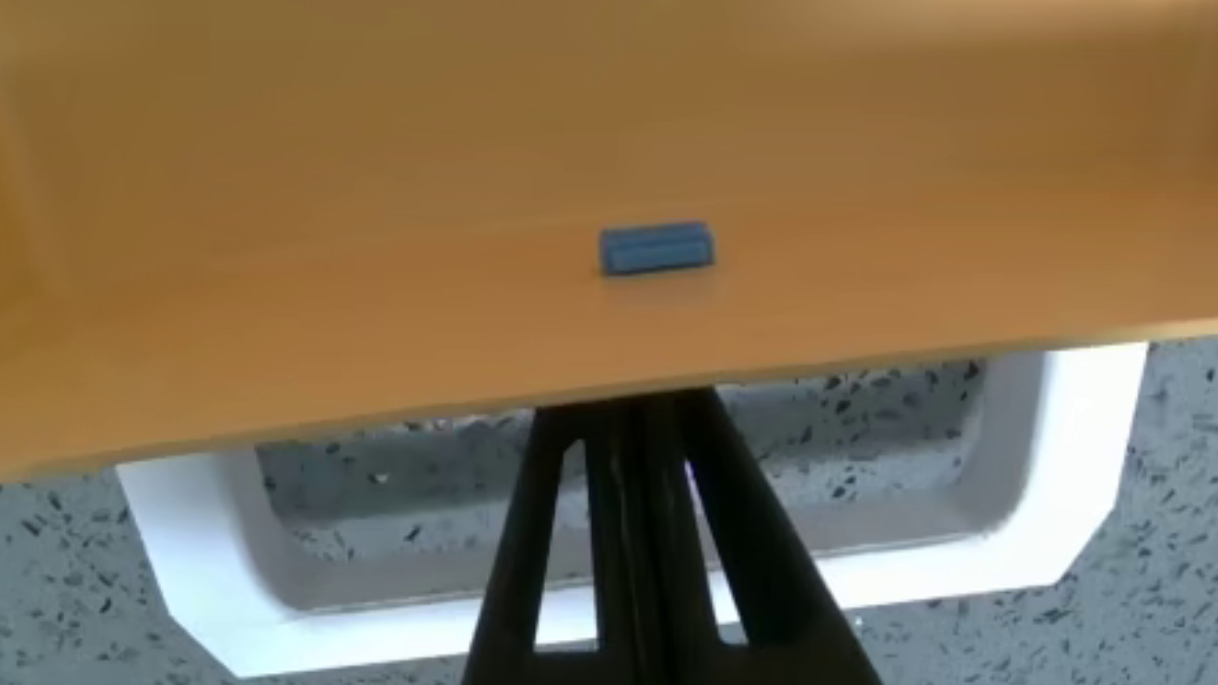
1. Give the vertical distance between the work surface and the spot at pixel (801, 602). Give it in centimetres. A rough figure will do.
8
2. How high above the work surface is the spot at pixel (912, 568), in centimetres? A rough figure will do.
3
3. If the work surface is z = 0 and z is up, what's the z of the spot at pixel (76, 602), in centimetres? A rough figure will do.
0
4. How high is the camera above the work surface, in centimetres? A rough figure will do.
15
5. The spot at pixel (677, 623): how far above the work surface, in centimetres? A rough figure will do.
8
